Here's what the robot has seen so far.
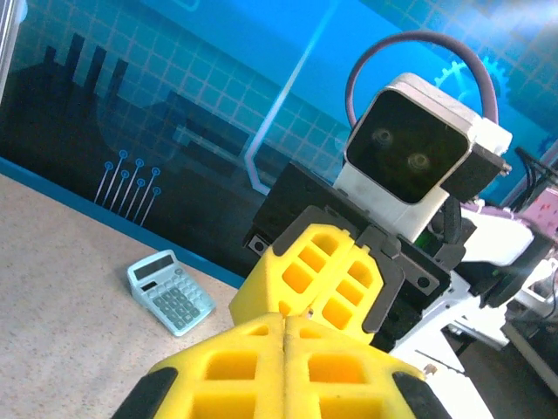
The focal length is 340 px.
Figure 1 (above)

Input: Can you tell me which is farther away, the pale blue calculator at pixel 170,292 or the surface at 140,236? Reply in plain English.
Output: In terms of distance to the camera, between the pale blue calculator at pixel 170,292 and the surface at 140,236 the larger belongs to the surface at 140,236.
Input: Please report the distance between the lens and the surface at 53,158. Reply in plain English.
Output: The camera is separated from the surface at 53,158 by 28 inches.
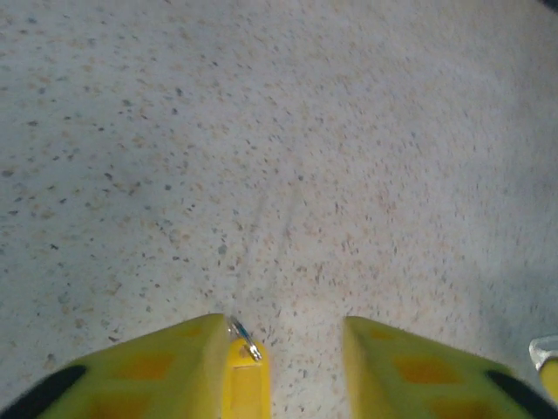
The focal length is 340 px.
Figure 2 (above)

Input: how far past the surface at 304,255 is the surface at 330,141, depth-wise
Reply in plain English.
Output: The depth of the surface at 330,141 exceeds that of the surface at 304,255 by 1 inch.
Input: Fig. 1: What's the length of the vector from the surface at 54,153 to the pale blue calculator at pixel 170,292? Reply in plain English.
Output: The direct distance between the surface at 54,153 and the pale blue calculator at pixel 170,292 works out to 16 inches.
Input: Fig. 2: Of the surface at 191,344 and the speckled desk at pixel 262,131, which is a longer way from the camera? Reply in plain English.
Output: Between the surface at 191,344 and the speckled desk at pixel 262,131, the one lying at greater depth is the speckled desk at pixel 262,131.
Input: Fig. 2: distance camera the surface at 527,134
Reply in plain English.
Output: The surface at 527,134 has a depth from the camera of 13 inches.
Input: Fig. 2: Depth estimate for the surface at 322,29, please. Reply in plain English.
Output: From the lens, the surface at 322,29 is about 9 inches away.
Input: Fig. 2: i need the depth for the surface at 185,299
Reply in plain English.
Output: The surface at 185,299 is at a depth of 6 inches.
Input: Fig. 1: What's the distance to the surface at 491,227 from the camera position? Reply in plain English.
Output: The distance between the lens and the surface at 491,227 is 14 inches.
